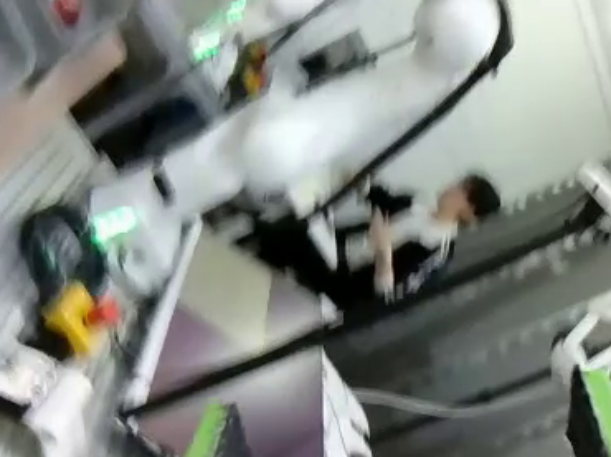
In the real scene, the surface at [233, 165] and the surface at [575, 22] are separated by 289.2 cm, point to point.
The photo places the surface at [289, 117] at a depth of 86.4 cm.
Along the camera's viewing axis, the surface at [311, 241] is 223.6 cm out.
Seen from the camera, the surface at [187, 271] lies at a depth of 110.2 cm.
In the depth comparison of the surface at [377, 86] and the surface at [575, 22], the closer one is the surface at [377, 86].
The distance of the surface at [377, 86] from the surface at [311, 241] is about 142.4 cm.
